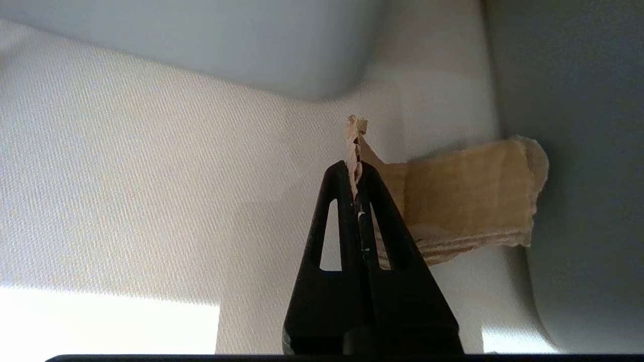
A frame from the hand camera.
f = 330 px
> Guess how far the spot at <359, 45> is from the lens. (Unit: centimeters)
13.6 cm
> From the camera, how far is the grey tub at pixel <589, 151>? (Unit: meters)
0.111 m
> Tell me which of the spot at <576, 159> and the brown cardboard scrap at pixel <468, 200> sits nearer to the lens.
the spot at <576, 159>
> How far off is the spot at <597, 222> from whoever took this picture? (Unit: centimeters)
10.5 cm
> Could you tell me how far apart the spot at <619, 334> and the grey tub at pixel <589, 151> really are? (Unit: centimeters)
5.9 cm
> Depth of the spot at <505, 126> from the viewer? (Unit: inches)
6.5 in
